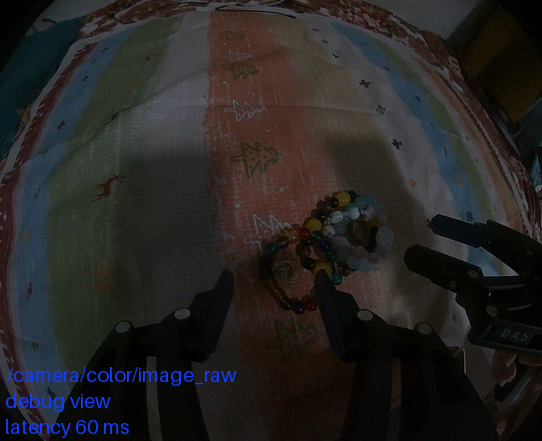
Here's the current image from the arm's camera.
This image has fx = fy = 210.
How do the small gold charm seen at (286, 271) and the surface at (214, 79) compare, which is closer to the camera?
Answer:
the small gold charm seen at (286, 271)
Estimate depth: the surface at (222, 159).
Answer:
0.17 meters
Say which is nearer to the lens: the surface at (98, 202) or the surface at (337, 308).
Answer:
the surface at (337, 308)
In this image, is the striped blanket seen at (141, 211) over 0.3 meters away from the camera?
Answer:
no
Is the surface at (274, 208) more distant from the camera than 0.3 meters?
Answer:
no
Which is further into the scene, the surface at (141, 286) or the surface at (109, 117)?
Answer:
the surface at (109, 117)
